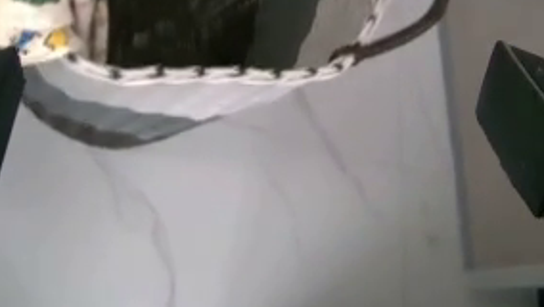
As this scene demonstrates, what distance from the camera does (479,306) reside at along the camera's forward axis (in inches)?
49.14

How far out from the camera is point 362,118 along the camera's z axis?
3.825 feet

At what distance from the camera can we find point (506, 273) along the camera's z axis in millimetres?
1180

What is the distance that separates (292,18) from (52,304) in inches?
18.71

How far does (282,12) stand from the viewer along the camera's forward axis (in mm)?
811

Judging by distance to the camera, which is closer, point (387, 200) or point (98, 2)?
point (98, 2)

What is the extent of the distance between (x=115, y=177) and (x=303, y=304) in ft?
1.20

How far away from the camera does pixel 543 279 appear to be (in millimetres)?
1131

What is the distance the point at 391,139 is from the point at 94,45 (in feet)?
2.66

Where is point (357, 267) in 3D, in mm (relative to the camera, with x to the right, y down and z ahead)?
(140, 188, 1100)

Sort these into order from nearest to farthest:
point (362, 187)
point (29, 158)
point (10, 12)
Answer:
point (10, 12) → point (29, 158) → point (362, 187)

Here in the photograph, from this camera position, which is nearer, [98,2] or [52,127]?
[98,2]

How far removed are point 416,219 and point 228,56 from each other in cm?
51.0

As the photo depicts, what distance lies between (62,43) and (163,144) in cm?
51.7

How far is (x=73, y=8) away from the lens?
41.8 cm

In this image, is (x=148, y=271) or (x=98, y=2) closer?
(x=98, y=2)

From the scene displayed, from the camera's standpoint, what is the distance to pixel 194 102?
1.792ft

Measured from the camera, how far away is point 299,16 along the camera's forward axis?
2.499ft

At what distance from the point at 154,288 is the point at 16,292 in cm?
18.9

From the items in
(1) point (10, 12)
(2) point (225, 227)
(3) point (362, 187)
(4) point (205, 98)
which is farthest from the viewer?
(3) point (362, 187)

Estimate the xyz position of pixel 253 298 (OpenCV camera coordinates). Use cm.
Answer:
(-3.0, 21.5, 97.2)

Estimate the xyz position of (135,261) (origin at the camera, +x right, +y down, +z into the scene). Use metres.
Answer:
(-0.191, 0.148, 0.873)

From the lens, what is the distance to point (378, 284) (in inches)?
44.00
